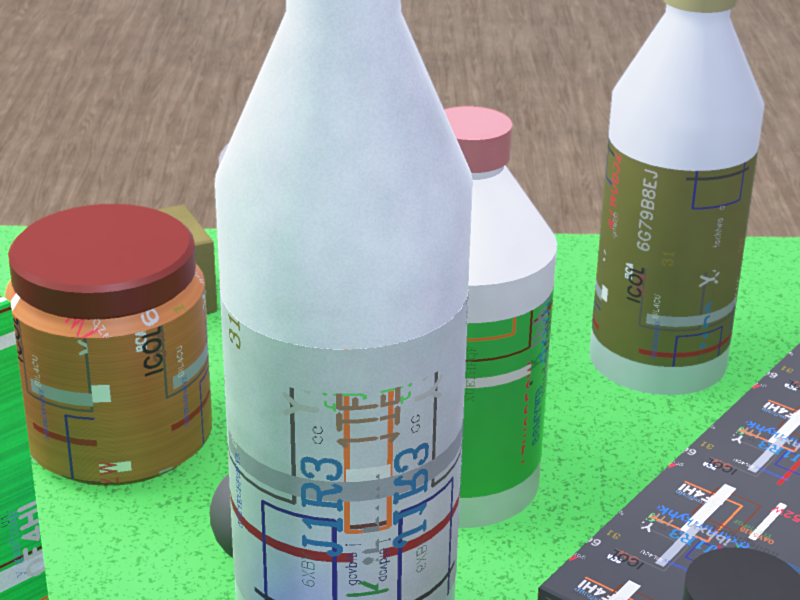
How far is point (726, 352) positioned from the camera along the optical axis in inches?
27.85

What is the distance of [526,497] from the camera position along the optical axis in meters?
0.625

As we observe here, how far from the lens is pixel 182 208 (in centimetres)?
76.4

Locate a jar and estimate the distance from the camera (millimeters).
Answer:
(111, 342), 596 millimeters

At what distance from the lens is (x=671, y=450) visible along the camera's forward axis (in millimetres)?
663

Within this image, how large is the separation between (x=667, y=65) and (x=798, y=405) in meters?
0.149

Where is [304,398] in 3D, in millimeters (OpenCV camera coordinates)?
(-28, 29, 457)

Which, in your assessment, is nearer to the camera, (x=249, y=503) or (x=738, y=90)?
(x=249, y=503)

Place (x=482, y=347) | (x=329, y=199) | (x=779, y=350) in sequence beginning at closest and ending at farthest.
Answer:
(x=329, y=199)
(x=482, y=347)
(x=779, y=350)

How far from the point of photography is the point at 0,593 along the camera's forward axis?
481 mm

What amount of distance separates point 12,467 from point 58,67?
2782mm

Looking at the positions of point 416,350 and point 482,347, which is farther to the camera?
point 482,347

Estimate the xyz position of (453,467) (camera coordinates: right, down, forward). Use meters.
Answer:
(0.017, 0.053, 0.495)

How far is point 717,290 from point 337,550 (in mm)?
264

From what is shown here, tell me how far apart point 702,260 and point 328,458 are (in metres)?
0.259

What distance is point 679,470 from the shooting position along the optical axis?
1.820 feet

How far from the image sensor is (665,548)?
1.696ft

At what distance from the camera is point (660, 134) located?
64.0 centimetres
